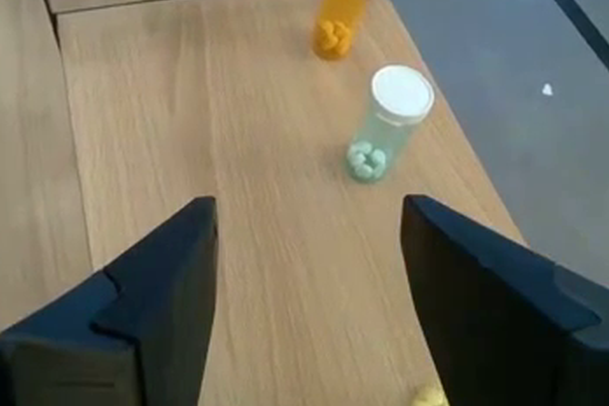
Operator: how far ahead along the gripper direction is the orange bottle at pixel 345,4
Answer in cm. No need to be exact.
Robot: about 19 cm
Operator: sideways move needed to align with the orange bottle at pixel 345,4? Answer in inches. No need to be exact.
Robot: right: 1 in
